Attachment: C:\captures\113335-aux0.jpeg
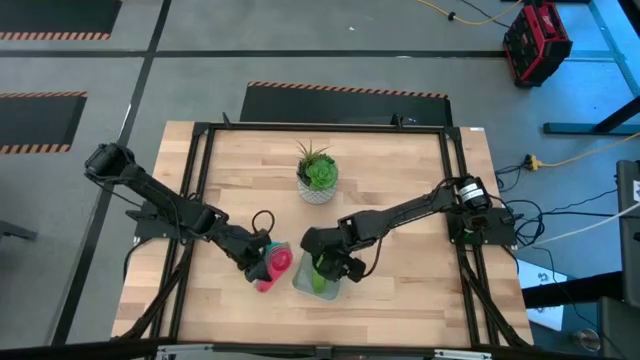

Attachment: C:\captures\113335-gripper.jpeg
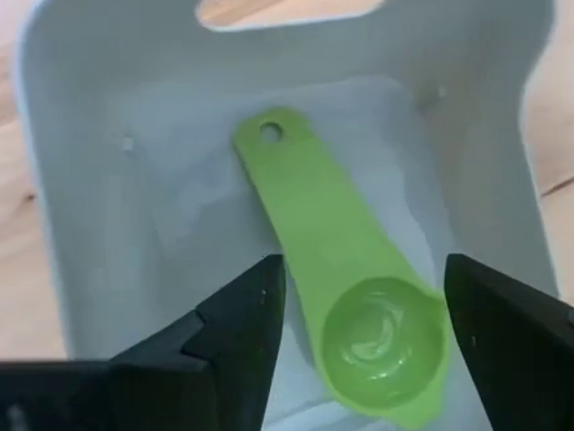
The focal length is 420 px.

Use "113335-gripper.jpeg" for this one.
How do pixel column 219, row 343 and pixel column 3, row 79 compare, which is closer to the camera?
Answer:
pixel column 219, row 343
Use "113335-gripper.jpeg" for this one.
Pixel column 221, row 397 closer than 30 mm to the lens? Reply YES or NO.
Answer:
NO
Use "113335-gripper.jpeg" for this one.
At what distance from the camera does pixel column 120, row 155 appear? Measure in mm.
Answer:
163
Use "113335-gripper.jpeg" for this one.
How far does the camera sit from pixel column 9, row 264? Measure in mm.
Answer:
162
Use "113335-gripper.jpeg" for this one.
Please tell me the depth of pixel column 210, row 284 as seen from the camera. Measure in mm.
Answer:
168
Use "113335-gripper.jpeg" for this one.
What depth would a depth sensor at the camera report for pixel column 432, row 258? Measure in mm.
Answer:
179
